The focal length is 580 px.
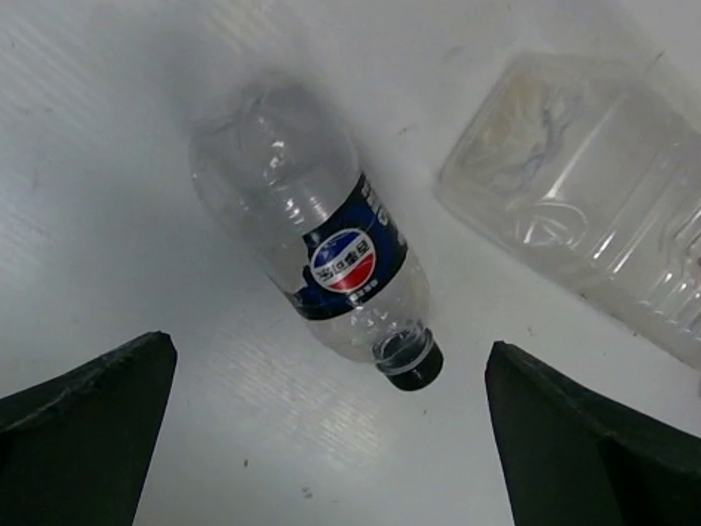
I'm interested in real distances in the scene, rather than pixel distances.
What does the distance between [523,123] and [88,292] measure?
20.5 centimetres

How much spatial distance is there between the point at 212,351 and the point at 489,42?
0.193 m

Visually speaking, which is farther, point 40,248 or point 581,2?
point 581,2

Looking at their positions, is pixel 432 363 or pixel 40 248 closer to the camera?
pixel 40 248

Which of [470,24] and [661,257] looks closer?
[661,257]

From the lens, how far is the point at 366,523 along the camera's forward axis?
356mm

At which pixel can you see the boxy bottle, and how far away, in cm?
[633,218], 22.5 cm

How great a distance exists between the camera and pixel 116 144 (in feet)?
0.773

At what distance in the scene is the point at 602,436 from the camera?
0.274 ft

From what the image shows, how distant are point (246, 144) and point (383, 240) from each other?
6.4 centimetres

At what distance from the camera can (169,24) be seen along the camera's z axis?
0.740 feet

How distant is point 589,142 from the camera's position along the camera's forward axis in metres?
0.212

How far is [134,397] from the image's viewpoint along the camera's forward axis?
0.409ft

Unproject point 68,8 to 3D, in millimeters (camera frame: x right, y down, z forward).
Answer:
(-103, -93, 214)

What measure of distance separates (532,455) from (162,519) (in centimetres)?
26.7

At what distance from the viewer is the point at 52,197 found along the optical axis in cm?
23.7

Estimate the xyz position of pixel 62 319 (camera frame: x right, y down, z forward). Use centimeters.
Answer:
(-12.8, 2.5, 25.7)

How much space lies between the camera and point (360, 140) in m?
0.263
